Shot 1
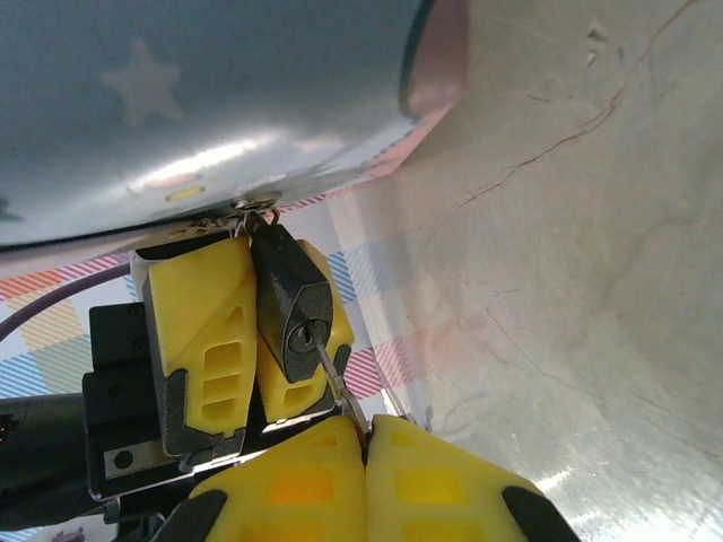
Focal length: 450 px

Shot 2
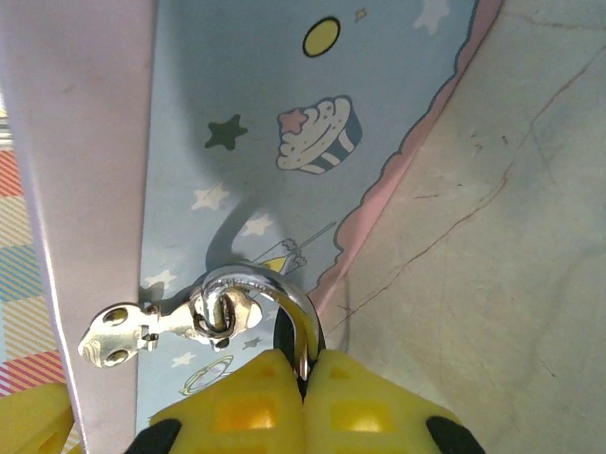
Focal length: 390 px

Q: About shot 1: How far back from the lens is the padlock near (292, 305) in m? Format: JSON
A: {"result_m": 0.099}
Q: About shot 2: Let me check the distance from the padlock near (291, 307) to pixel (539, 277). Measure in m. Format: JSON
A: {"result_m": 0.048}
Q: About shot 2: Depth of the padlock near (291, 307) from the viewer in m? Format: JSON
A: {"result_m": 0.086}
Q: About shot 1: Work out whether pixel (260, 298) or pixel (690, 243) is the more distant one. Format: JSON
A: {"result": "pixel (260, 298)"}
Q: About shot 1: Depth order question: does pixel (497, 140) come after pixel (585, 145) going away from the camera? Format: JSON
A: {"result": true}
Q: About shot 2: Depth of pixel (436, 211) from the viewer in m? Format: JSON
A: {"result_m": 0.087}
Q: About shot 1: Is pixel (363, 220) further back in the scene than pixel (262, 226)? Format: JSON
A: {"result": true}
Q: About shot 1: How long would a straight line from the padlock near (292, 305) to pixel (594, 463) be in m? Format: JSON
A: {"result_m": 0.080}
